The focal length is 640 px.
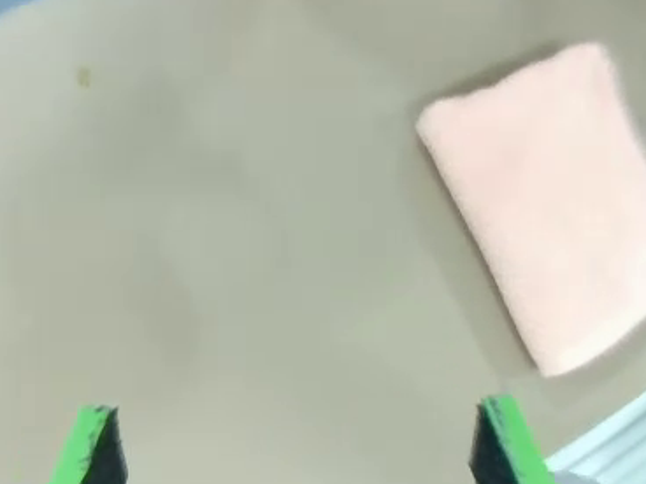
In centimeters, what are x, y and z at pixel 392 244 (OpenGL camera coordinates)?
(6.1, -0.2, -55.5)

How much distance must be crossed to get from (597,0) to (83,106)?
558mm

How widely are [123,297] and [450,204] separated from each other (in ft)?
0.98

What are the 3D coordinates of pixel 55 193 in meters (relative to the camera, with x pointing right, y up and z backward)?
(-0.230, 0.042, -0.514)

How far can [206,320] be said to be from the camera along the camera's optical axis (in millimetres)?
518

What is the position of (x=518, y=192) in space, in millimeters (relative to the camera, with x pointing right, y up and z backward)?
(167, 42, -525)

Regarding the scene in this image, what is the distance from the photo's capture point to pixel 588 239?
0.53m

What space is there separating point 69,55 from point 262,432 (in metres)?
0.38

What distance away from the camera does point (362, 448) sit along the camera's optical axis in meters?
0.52

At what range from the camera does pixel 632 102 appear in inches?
24.64

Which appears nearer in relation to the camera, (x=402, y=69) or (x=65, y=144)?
(x=65, y=144)

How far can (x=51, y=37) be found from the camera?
537 mm

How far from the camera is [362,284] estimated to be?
0.55m

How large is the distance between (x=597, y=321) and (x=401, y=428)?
0.19 meters

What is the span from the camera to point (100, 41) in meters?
0.54

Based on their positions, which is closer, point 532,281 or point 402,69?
point 532,281

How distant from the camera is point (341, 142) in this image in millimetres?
563

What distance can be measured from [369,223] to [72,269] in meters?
0.26

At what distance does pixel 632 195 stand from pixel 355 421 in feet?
1.07

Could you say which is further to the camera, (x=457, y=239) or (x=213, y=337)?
(x=457, y=239)

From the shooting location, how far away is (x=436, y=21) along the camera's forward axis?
60.0 centimetres
